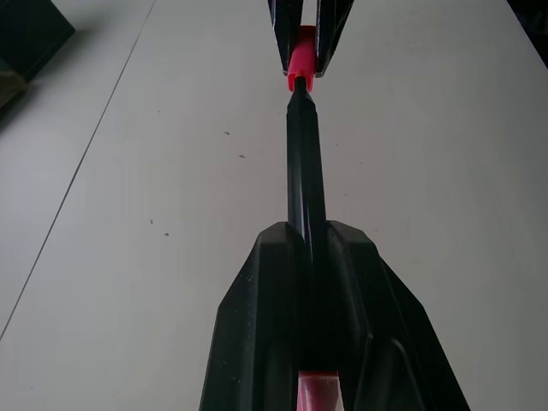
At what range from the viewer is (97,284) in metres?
0.22

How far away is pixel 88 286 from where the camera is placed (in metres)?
0.22

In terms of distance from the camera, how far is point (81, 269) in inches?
8.93

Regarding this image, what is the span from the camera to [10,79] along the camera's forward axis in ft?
1.23

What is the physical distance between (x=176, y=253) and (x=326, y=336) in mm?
156

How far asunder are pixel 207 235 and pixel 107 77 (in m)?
0.25

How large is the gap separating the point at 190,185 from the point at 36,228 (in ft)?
0.43

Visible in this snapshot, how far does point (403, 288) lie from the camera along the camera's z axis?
68 millimetres

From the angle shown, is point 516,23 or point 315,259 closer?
point 315,259

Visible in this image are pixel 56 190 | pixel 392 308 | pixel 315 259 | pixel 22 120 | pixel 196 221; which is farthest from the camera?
pixel 22 120

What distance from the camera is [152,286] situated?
204 mm

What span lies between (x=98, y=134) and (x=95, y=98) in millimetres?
60

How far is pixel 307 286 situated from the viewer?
80 mm

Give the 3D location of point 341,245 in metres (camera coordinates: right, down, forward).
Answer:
(0.015, 0.009, 0.076)

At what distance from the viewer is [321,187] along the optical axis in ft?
0.32

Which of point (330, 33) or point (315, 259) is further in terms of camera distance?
point (330, 33)

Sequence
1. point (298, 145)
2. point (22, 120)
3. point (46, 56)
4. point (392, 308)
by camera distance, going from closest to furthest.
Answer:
1. point (392, 308)
2. point (298, 145)
3. point (22, 120)
4. point (46, 56)

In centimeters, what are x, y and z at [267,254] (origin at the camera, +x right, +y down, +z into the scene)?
(-0.1, 1.0, 7.4)

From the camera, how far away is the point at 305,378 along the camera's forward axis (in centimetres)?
7.3

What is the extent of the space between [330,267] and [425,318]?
0.02 metres

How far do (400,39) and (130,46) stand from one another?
292mm

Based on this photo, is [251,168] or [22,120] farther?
[22,120]

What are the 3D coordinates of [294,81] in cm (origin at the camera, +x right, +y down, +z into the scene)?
(0.8, -4.6, 12.3)
